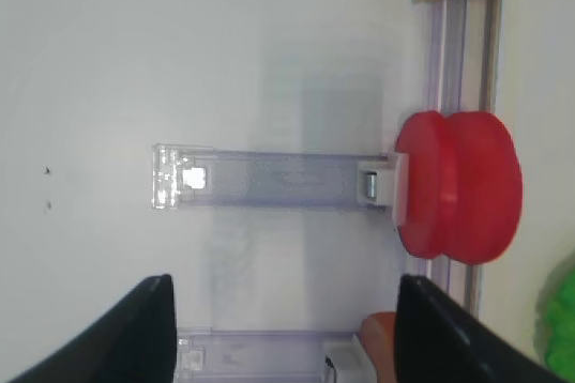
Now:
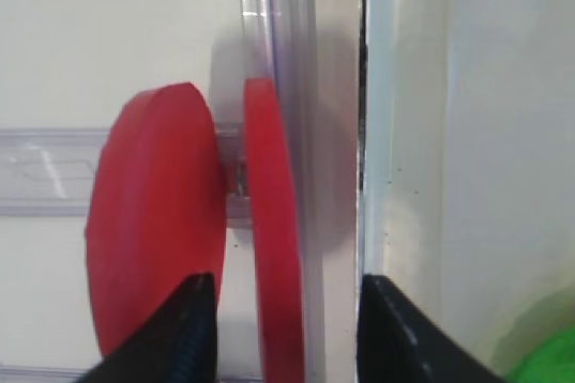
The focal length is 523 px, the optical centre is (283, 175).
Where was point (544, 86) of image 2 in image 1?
[554, 139]
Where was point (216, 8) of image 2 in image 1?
[407, 92]
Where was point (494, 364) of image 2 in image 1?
[536, 306]
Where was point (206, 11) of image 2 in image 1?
[401, 94]
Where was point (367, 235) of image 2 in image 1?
hidden
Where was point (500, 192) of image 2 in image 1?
[537, 194]
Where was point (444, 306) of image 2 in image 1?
[509, 266]
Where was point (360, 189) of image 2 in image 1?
hidden
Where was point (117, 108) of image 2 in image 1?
[344, 141]
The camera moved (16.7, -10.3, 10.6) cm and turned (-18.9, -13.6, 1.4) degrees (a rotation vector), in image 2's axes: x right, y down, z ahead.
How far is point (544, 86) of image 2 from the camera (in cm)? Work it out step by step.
Match in image 1: (554, 139)
Lens distortion: small
With the camera's turn undone = (554, 139) rotated by (18.9, 13.6, -1.4) degrees = (773, -82)
Shift in x = 773 − 544 = 229 px
Pixels from centre = 773 − 283 = 490 px
Depth = (focal length × move right − pixels from centre × move ahead) ÷ shift = (523 × 16.7 − 490 × 10.6) ÷ 229 = (8734.1 − 5194) ÷ 229 = 3540.1 ÷ 229 = 15.5 cm
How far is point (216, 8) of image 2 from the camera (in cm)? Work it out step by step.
Match in image 1: (407, 92)
Lens distortion: small
With the camera's turn undone = (407, 92) rotated by (18.9, 13.6, -1.4) degrees = (571, -128)
Shift in x = 571 − 216 = 355 px
Pixels from centre = 571 − 283 = 288 px
Depth = (focal length × move right − pixels from centre × move ahead) ÷ shift = (523 × 16.7 − 288 × 10.6) ÷ 355 = (8734.1 − 3052.8) ÷ 355 = 5681.3 ÷ 355 = 16.0 cm
